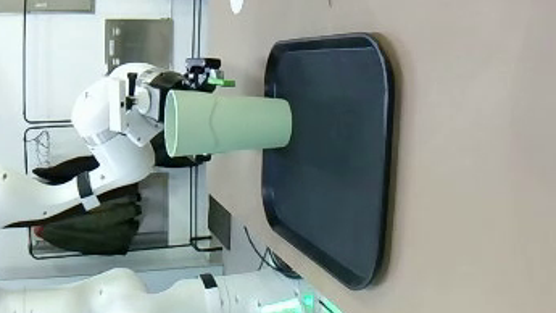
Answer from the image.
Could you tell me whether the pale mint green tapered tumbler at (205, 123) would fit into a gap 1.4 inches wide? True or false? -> False
